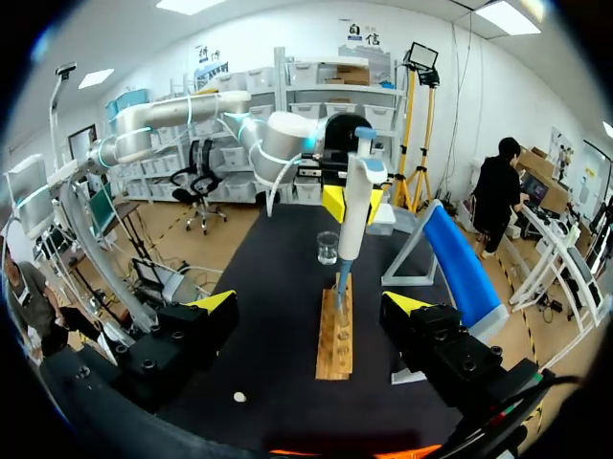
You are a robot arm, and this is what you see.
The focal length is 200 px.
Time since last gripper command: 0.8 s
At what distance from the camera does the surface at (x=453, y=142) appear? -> 194.0 cm
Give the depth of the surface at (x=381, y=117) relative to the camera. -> 159.2 cm
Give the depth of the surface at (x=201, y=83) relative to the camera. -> 195.7 cm
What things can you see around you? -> I can see a pipette, a wooden rack, a clear beaker, a robot arm, a blue sloped panel, shelves of bins, an office chair and two people.
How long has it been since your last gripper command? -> It has been 0.8 s since my last gripper command.
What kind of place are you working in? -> It looks like a robotics lab or workshop with white walls and storage shelves.
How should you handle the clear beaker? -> Grip it gently and keep it upright.
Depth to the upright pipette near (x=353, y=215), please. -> 19.6 cm
